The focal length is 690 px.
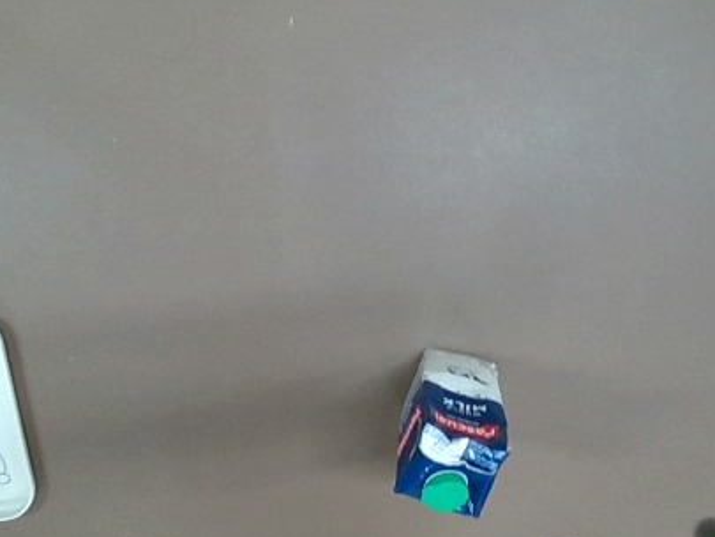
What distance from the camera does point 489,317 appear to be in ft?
2.19

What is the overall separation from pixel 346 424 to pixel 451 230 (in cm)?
22.1

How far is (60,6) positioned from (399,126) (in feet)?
1.11

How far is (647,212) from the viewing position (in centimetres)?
64.7

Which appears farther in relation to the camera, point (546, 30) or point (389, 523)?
point (389, 523)

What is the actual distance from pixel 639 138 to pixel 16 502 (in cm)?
72.2

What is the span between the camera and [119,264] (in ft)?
2.25

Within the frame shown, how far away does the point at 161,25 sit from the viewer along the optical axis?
660 millimetres

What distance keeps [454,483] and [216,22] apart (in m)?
0.47

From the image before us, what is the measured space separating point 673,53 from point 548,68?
0.12 m

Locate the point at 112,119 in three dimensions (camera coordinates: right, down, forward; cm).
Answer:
(-23.5, -14.2, 67.2)

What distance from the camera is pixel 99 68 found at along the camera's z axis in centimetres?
66.8

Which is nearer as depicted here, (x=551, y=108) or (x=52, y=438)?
(x=551, y=108)

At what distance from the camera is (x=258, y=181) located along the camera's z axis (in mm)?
669

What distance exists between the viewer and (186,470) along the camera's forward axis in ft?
2.30

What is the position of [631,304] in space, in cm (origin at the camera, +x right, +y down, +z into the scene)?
(26.8, 3.5, 65.7)

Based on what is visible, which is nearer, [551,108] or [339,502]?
[551,108]

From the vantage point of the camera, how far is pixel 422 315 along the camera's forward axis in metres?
0.67

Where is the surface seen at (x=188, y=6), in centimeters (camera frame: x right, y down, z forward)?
(-15.8, -24.4, 65.7)

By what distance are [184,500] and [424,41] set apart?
0.52 meters

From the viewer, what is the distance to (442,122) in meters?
0.65
